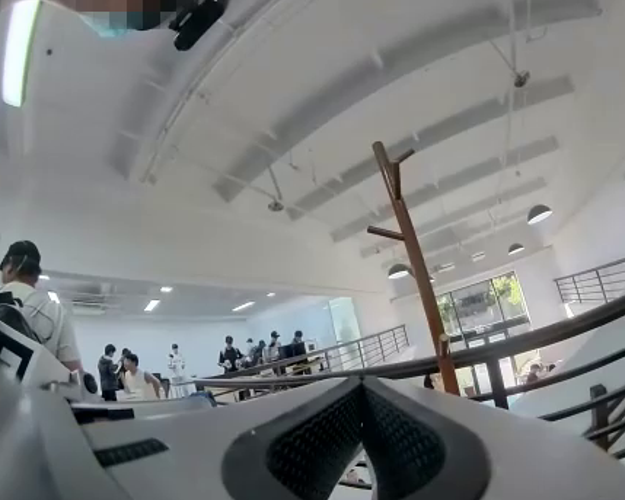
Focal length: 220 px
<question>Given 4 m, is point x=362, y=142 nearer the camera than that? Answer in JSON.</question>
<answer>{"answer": true}</answer>
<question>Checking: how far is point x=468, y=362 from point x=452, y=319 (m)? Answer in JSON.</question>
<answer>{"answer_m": 5.67}</answer>
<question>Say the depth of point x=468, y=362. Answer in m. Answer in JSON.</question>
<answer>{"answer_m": 0.73}</answer>
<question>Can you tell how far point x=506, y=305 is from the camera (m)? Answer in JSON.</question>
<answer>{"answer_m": 4.19}</answer>
